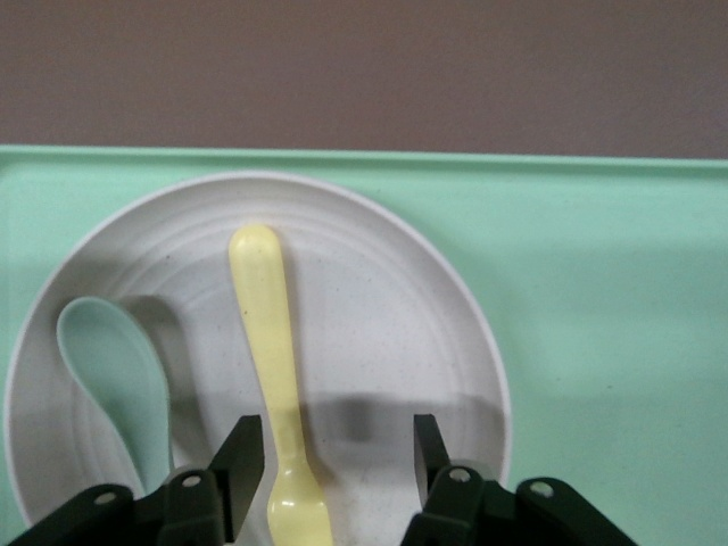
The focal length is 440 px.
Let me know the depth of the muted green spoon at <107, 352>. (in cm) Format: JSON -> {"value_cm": 18.3}
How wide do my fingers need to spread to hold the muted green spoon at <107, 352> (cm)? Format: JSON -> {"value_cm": 3.2}
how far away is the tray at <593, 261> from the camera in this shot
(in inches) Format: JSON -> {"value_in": 7.4}
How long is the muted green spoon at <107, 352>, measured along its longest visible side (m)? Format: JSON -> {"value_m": 0.075}
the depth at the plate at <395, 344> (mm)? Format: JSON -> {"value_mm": 191}
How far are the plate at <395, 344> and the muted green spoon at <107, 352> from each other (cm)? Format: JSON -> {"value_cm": 12.1}
